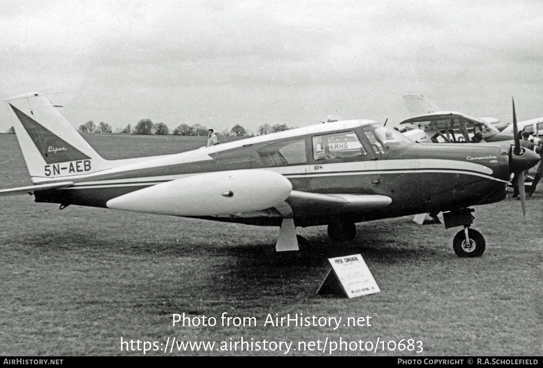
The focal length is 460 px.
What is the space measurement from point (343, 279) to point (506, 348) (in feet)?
5.96

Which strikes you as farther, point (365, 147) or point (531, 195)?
point (531, 195)

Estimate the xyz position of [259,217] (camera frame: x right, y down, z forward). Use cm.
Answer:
(-18, 48, 663)

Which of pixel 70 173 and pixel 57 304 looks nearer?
pixel 57 304

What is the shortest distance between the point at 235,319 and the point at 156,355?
955mm

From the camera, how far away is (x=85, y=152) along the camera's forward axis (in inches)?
323

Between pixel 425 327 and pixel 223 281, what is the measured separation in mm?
2604

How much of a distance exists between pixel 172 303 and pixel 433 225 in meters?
6.34

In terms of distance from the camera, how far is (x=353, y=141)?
6.95m

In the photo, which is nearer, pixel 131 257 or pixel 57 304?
pixel 57 304

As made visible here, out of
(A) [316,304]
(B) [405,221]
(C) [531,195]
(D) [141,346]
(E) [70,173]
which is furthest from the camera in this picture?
(C) [531,195]

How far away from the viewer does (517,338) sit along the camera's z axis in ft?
12.9

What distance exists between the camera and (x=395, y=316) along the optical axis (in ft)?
14.9

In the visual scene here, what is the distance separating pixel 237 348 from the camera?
3.90 meters

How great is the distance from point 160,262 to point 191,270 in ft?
2.31

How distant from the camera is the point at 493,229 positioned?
8859 mm

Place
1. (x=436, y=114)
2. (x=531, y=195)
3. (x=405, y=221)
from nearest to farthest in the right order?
(x=405, y=221) < (x=531, y=195) < (x=436, y=114)

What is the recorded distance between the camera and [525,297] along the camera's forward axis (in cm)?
498

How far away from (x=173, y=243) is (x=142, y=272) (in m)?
1.90

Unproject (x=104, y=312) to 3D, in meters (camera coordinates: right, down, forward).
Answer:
(-1.72, 1.32, 4.79)

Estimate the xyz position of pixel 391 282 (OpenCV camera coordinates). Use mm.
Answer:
(1460, 1208, 5672)

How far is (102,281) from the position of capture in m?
5.95

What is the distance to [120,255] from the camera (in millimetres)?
7348
